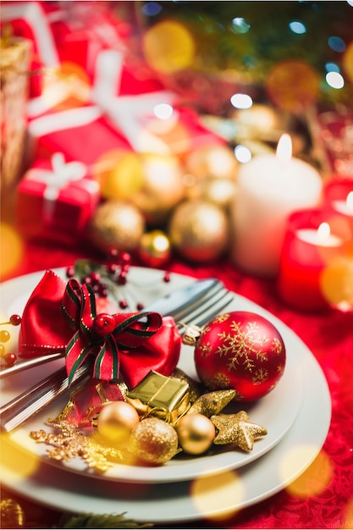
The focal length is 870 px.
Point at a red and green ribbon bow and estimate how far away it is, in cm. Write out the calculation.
Position in the image: (102, 333)
Endpoints: (62, 311), (137, 347)
Size in the image = √((137 - 62)² + (347 - 311)²) = 83 px
Real size ≈ 5.5 cm
Depth = focal length · real size / size in the image = 870 · 5.5 / 83 = 57.7 cm
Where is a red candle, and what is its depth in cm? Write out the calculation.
Position in the image: (306, 259)
Endpoints: (299, 308), (316, 209)
Size in the image = √((316 - 299)² + (308 - 209)²) = 100 px
Real size ≈ 8.6 cm
Depth = focal length · real size / size in the image = 870 · 8.6 / 100 = 74.8 cm
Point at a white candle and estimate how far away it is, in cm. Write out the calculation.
Position in the image: (269, 206)
Endpoints: (245, 268), (289, 136)
Size in the image = √((289 - 245)² + (268 - 136)²) = 139 px
Real size ≈ 12.3 cm
Depth = focal length · real size / size in the image = 870 · 12.3 / 139 = 77.0 cm
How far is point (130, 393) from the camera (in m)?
0.56
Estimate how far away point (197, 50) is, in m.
0.93
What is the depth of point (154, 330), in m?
0.58
